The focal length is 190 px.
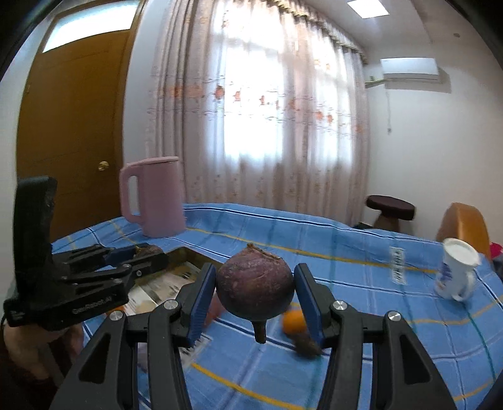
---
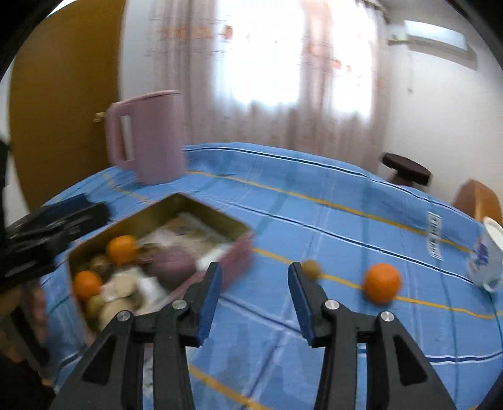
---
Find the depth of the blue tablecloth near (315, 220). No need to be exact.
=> 0.29 metres
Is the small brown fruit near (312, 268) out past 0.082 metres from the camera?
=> yes
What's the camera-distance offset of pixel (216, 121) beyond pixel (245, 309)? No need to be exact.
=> 0.83 metres
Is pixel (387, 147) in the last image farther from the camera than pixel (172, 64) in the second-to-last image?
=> yes
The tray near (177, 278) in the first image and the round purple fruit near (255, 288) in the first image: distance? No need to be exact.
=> 0.28 metres
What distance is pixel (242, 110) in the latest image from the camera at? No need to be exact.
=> 1.05 metres
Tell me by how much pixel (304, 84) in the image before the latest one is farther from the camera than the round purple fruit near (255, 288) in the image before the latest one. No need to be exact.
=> 1.21 metres
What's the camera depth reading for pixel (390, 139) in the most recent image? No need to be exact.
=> 1.79 metres
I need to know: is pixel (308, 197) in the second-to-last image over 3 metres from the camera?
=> no
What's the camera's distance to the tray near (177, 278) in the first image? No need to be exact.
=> 0.33 metres
